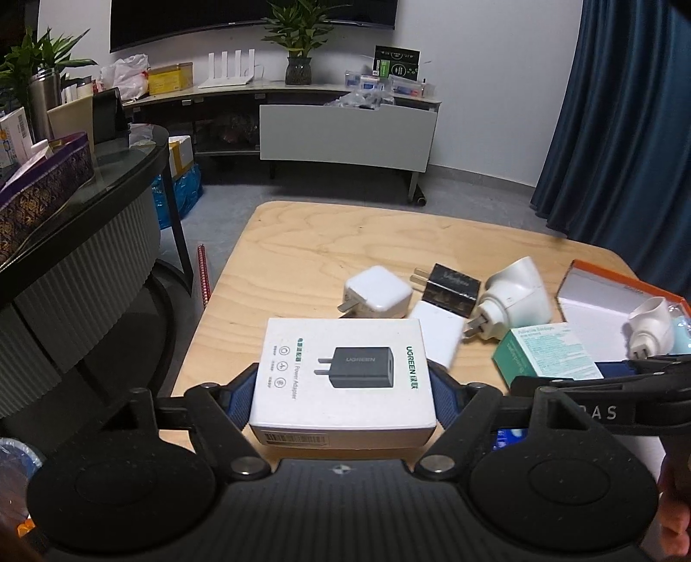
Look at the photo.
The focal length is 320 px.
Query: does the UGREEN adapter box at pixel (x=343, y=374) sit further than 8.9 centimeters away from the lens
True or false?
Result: True.
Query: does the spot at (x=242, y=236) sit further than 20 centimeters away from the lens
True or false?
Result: True.
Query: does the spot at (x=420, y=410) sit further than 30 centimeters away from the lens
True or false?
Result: False.
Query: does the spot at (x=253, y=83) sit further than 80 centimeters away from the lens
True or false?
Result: True.
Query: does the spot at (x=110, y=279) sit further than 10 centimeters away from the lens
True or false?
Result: True.
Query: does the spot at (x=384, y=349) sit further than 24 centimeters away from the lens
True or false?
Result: False.
